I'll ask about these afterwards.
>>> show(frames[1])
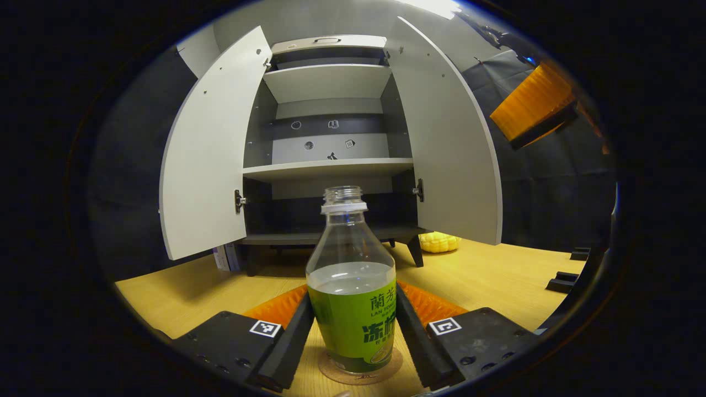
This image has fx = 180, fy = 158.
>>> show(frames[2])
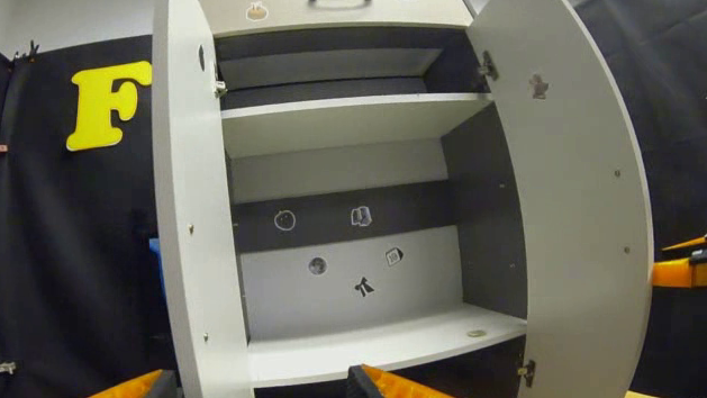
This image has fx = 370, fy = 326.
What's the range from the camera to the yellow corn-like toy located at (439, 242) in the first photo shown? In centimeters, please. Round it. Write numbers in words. fifty-one centimetres
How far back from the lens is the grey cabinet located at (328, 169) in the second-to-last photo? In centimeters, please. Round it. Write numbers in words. forty-seven centimetres
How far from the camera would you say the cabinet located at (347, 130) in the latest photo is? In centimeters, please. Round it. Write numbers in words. seventy centimetres
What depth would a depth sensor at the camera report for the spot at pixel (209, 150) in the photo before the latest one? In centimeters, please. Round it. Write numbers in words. twenty-six centimetres
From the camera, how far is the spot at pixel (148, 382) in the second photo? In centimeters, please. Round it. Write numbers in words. eleven centimetres
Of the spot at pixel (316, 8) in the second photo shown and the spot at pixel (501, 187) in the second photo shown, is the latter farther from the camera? yes
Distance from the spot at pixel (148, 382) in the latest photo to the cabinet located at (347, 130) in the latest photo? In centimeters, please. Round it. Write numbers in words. sixty-three centimetres
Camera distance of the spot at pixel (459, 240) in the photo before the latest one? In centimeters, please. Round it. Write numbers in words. fifty-one centimetres
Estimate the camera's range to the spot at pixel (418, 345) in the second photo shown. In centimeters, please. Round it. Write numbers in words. fifty-six centimetres
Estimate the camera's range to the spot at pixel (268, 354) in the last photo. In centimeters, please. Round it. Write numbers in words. fifty-seven centimetres
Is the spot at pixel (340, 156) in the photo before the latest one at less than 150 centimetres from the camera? yes
